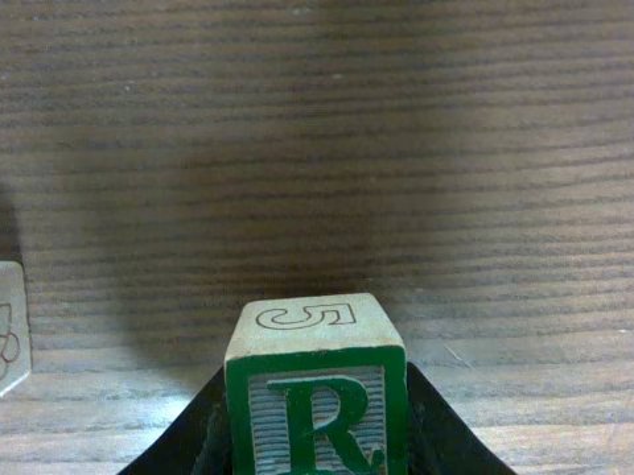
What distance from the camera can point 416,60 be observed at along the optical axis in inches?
4.20

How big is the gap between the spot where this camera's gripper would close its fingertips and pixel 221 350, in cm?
2.8

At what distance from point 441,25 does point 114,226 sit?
0.313ft

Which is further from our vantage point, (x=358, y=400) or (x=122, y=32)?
(x=122, y=32)

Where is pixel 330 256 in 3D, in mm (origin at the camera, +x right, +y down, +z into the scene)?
(4, 5, 111)

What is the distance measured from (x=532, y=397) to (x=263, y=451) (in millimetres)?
85

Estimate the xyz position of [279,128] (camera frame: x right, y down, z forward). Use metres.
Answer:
(-0.009, -0.027, 0.106)

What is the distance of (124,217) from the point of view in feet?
0.347

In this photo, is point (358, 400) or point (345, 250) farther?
point (345, 250)

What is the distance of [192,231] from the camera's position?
107 millimetres

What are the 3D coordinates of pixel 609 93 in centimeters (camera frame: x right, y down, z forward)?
(7.6, -3.7, 11.1)

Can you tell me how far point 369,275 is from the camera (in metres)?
0.112

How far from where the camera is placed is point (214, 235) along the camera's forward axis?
0.354 ft

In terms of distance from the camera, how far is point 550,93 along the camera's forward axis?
0.361 feet

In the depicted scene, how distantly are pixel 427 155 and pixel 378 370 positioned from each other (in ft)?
0.199

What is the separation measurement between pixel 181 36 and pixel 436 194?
0.074 metres

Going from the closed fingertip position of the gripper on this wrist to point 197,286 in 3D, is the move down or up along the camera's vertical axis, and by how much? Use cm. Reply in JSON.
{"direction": "up", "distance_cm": 2.1}

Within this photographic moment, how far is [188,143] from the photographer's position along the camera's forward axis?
0.105 m

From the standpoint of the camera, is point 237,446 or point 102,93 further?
point 102,93

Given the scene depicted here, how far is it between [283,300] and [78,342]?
0.055m

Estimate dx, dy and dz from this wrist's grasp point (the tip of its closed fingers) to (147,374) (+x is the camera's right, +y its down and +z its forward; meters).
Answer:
(-0.042, 0.002, 0.016)

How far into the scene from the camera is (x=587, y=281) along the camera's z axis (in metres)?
0.117

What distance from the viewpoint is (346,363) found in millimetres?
70

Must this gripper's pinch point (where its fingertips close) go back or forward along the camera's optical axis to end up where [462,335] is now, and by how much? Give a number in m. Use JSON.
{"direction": "forward", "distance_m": 0.021}

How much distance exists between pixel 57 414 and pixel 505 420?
121 millimetres
